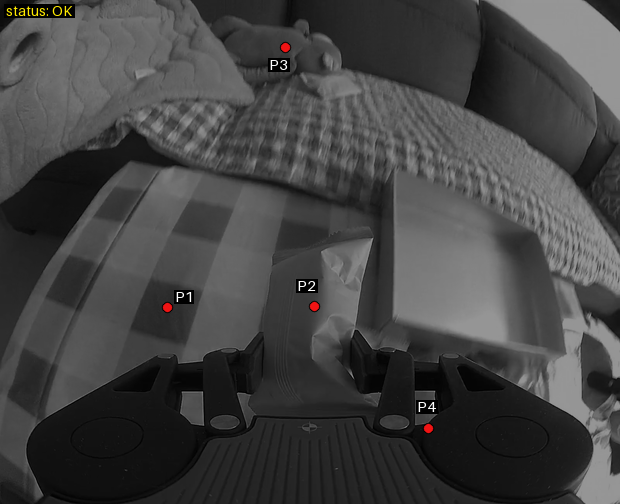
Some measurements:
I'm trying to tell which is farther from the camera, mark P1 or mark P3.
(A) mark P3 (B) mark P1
(A)
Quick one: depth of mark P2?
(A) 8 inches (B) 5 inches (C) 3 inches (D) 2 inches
(B)
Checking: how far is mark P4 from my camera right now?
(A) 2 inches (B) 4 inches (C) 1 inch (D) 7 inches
(A)
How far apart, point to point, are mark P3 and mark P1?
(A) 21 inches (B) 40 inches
(A)
